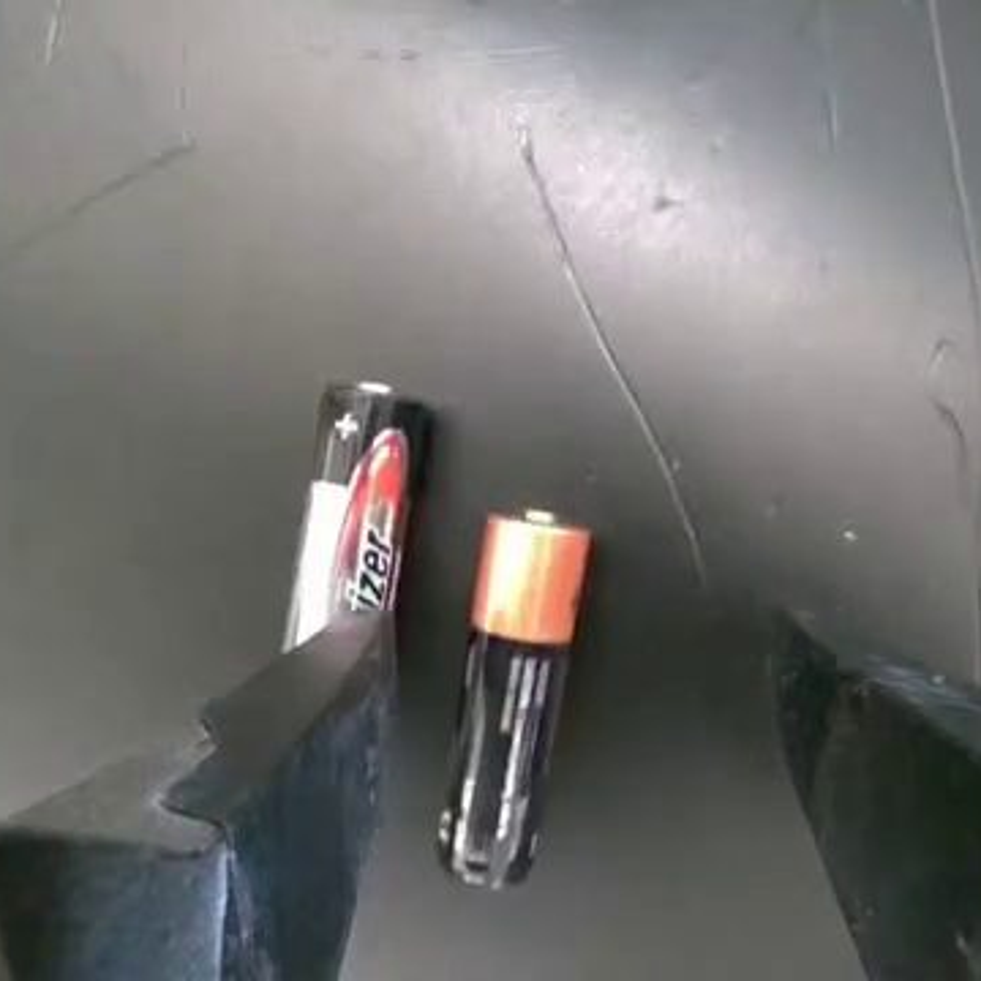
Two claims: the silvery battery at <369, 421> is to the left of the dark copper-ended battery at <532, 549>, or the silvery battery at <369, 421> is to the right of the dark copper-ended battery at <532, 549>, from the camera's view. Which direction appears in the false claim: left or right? right
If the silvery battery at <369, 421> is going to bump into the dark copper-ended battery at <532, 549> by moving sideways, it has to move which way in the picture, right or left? right
